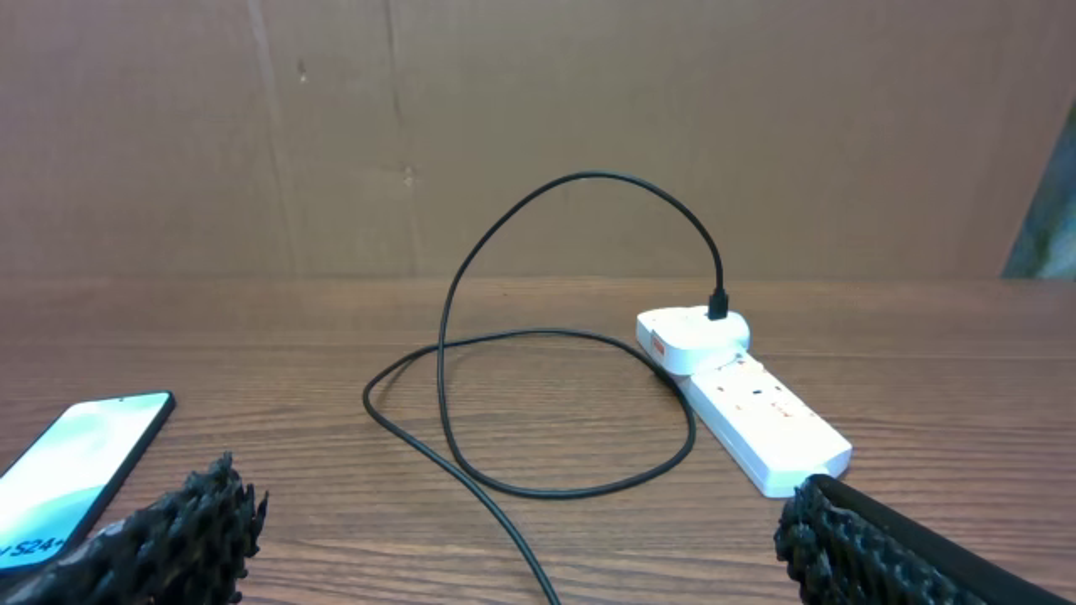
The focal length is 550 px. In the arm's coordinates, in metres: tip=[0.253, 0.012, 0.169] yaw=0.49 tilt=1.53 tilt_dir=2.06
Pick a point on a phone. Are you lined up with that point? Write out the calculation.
Phone: pixel (61, 481)
Spot straight below the gripper: below the picture
Gap right in the picture ≈ -0.305 m
Gap up in the picture ≈ 0.183 m
Picture right, in the arm's axes = (cos(yaw), sin(yaw)) = (cos(0.49), sin(0.49)) = (0.882, 0.471)
Picture up, in the arm's axes = (-sin(yaw), cos(yaw)) = (-0.471, 0.882)
Move = gap right × picture right + gap up × picture up = -0.305 × (0.882, 0.471) + 0.183 × (-0.471, 0.882) = (-0.355, 0.018) m
Goal = tip + move = (0.253, 0.012) + (-0.355, 0.018) = (-0.102, 0.030) m
Distance to move = √((-0.355)² + 0.018²) = 0.355 m
Lined up (within 0.02 m)? 0.355 ≥ 0.02, so no
